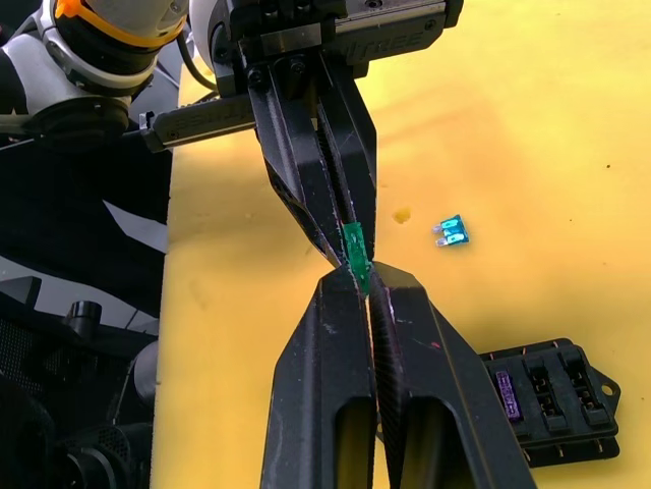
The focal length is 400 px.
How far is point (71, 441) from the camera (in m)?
0.298
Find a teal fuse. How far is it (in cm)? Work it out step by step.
Location: (451, 233)
Edges: (436, 237), (465, 227)
Apparent span = √((465 - 436)² + (237 - 227)²) = 31 px
True span ≈ 1.8 cm
Distance from the camera = focal length × true span / apparent span = 400 × 1.8 / 31 = 23.2 cm
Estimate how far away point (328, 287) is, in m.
0.082
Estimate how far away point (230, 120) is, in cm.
14.4
